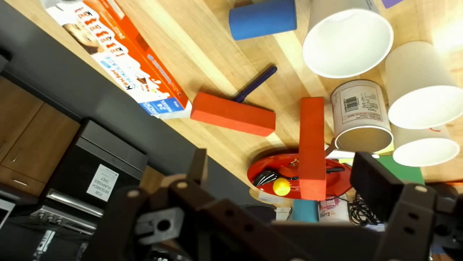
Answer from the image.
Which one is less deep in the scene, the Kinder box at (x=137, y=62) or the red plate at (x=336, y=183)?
Comparing how far the Kinder box at (x=137, y=62) and the red plate at (x=336, y=183) are from the camera, the nearer is the Kinder box.
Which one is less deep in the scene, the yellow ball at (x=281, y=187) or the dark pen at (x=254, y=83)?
Comparing how far the yellow ball at (x=281, y=187) and the dark pen at (x=254, y=83) are from the camera, the nearer is the dark pen.
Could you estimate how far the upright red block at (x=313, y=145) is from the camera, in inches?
The upright red block at (x=313, y=145) has a depth from the camera of 15.4 inches.
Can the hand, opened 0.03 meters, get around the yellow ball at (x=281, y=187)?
No
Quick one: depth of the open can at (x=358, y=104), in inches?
Looking through the camera, the open can at (x=358, y=104) is about 14.7 inches away.
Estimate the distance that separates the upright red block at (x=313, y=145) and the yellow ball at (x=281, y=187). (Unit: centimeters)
The upright red block at (x=313, y=145) and the yellow ball at (x=281, y=187) sit about 31.8 centimeters from each other.
